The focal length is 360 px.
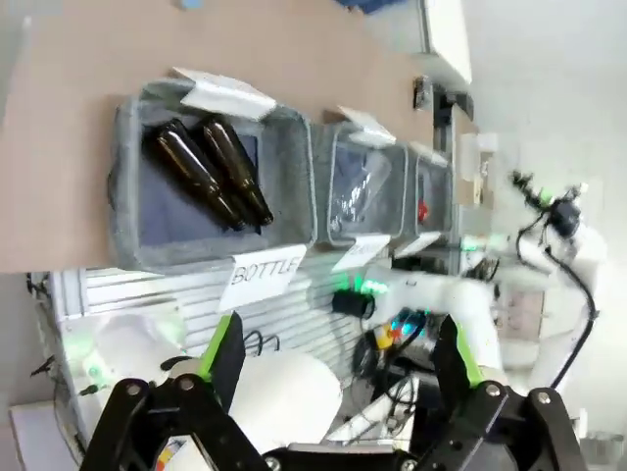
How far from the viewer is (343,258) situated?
69.5cm

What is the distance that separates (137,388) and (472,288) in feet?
3.04

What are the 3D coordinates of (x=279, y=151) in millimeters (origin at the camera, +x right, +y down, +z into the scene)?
(-42, -149, 564)

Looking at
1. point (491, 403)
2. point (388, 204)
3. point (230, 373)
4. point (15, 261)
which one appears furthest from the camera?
point (388, 204)

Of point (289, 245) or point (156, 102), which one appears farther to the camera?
point (289, 245)

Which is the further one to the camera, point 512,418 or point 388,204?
point 388,204

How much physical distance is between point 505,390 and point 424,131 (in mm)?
1135

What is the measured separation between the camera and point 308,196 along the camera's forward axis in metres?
0.54

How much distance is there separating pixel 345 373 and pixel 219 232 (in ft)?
2.25

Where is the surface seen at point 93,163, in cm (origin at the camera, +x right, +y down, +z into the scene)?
(-26.6, -10.0, 38.4)

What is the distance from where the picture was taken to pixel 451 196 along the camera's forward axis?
1038mm

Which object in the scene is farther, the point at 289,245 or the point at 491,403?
the point at 289,245

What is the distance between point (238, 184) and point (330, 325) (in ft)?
1.91

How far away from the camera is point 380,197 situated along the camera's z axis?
0.83 meters

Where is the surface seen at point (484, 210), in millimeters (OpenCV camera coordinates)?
(1177, -215, 2138)

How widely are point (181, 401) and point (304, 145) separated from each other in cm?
48.6

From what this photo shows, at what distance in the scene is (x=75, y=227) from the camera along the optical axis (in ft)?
1.21

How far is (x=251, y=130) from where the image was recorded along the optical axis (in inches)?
21.64

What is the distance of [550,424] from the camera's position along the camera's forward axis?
0.08 meters

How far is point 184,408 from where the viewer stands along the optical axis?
9.1 centimetres

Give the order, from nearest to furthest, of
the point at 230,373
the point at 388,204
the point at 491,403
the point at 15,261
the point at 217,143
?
the point at 491,403 < the point at 230,373 < the point at 15,261 < the point at 217,143 < the point at 388,204

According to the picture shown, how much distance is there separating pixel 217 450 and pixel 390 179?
79.8 centimetres

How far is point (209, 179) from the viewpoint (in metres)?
0.46
